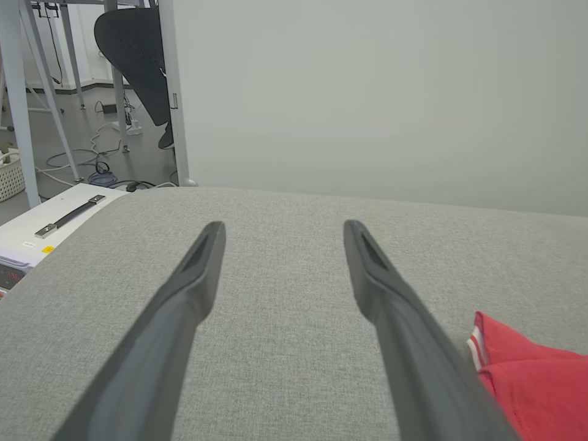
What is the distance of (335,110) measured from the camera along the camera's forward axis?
25.73 inches

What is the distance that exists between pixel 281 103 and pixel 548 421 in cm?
62.5

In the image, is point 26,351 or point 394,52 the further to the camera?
point 394,52

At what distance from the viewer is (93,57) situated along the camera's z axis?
246.3cm

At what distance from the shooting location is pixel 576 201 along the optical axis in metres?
0.756

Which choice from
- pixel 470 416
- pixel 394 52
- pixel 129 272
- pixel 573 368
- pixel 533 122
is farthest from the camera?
pixel 533 122

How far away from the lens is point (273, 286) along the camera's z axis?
31.0cm

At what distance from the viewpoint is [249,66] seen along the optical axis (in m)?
0.608

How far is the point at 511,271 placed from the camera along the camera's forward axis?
36.2cm

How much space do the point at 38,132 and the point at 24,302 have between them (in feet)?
6.662

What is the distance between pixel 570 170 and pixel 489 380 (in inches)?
29.15

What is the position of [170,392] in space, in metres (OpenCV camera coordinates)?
(-0.027, 0.037, 0.063)

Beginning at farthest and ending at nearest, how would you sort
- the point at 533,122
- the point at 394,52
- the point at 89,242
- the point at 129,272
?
the point at 533,122 > the point at 394,52 > the point at 89,242 > the point at 129,272

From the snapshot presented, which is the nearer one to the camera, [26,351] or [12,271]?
[26,351]

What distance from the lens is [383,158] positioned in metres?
0.712

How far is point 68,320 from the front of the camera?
26.2cm

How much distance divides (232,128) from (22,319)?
53.8 cm

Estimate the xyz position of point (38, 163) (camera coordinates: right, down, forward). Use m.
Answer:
(-1.242, -0.275, 1.327)

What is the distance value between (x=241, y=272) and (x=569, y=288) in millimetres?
365

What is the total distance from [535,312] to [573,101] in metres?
0.572

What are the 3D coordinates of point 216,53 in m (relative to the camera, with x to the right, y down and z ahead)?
(-0.161, -0.348, 0.596)

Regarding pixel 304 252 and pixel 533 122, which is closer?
pixel 304 252

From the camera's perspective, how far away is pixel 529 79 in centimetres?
60.6
